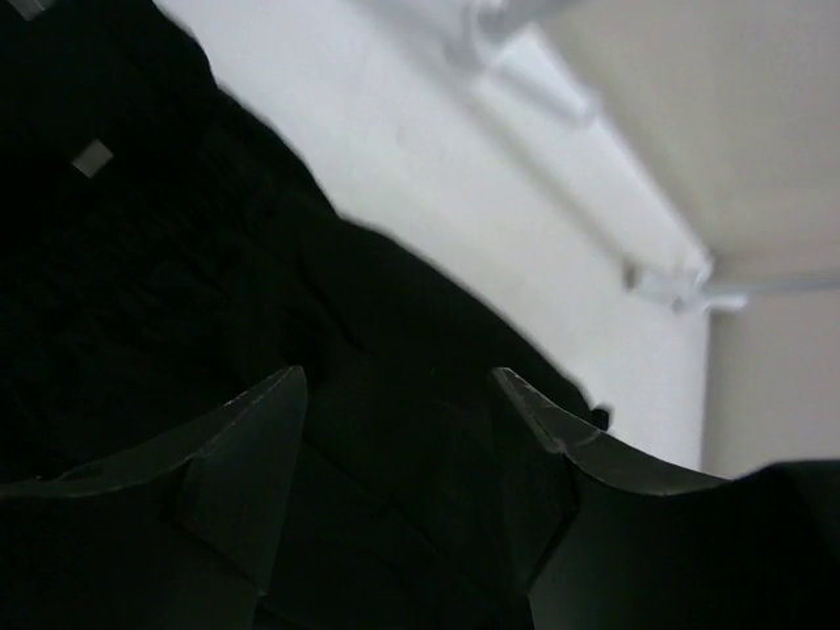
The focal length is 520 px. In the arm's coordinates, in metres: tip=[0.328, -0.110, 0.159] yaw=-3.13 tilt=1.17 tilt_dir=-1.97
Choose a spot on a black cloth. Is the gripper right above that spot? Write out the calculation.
Black cloth: at (188, 272)
Where the gripper would land: (223, 382)
Error right in the image ≈ -0.018 m
Error up in the image ≈ 0.052 m
Image right, in the arm's axes = (cos(yaw), sin(yaw)) = (cos(-3.13), sin(-3.13)) = (-1.000, -0.012)
Image up, in the arm's axes = (-sin(yaw), cos(yaw)) = (0.012, -1.000)
Move = error right × image right + error up × image up = -0.018 × (-1.000, -0.012) + 0.052 × (0.012, -1.000) = (0.019, -0.052) m
New position = tip + move = (0.328, -0.110) + (0.019, -0.052) = (0.347, -0.162) m
Distance to move = √(0.019² + (-0.052)²) = 0.055 m
Lined up (within 0.02 m)? 0.055 ≥ 0.02, so no
